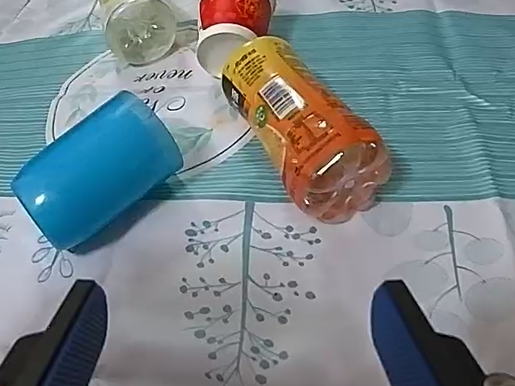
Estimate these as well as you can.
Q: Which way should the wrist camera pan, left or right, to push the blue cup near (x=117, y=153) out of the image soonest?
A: right
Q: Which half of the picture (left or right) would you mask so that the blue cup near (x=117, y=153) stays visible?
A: right
